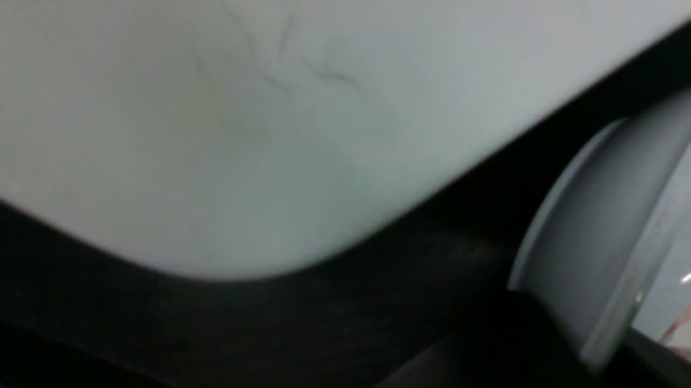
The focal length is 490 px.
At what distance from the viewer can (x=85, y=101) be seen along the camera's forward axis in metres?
0.081

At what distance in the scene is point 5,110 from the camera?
0.251 ft

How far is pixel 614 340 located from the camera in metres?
0.086

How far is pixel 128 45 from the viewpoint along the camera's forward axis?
0.079m

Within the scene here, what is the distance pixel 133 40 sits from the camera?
79mm

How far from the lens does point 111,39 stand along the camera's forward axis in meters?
0.078

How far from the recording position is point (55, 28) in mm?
74
